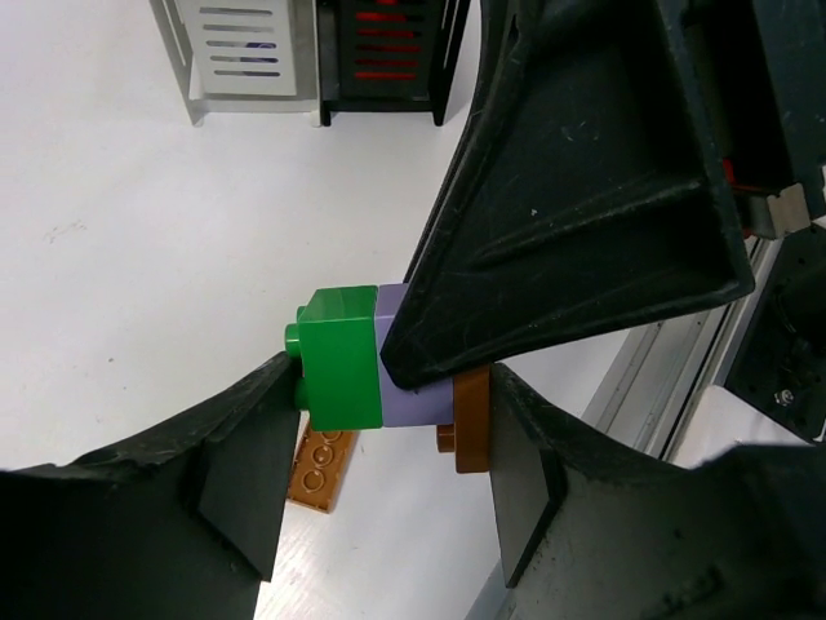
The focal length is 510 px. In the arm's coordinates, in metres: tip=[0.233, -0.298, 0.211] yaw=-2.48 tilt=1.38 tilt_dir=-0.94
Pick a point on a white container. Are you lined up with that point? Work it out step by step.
White container: at (245, 60)
Spot straight below the gripper: (392, 371)
Offset right in the picture ≈ -0.110 m
Offset up in the picture ≈ 0.300 m
Picture right, in the arm's axes = (cos(yaw), sin(yaw)) = (cos(-2.48), sin(-2.48)) = (-0.789, -0.614)
Picture up, in the arm's axes = (-sin(yaw), cos(yaw)) = (0.614, -0.789)
Move = offset right · picture right + offset up · picture up = -0.110 · (-0.789, -0.614) + 0.300 · (0.614, -0.789) = (0.271, -0.169) m
New position = tip + move = (0.233, -0.298) + (0.271, -0.169) = (0.504, -0.467) m
Length of the move = √(0.271² + (-0.169)²) = 0.319 m
Lined up (within 0.02 m)? 0.319 ≥ 0.02, so no
